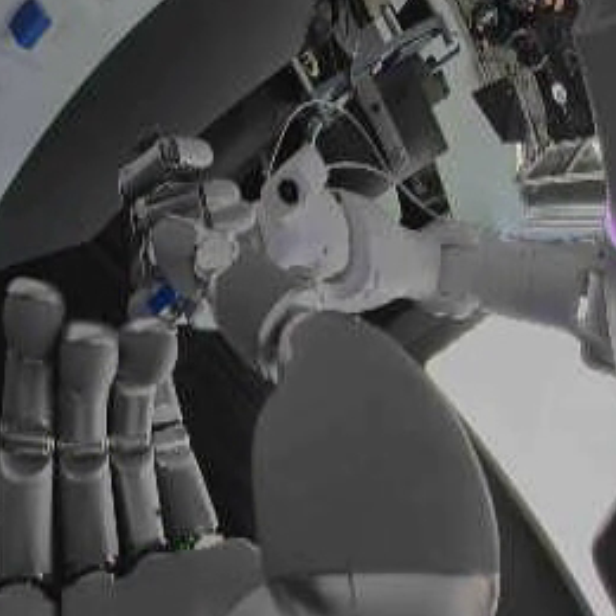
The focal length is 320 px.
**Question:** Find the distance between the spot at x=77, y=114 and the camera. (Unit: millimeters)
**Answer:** Roughly 255 mm.

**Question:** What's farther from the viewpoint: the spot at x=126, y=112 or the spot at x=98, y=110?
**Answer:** The spot at x=126, y=112.

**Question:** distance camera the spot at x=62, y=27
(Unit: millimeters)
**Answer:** Roughly 149 mm.

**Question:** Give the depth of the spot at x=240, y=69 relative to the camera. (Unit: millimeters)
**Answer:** Roughly 495 mm.

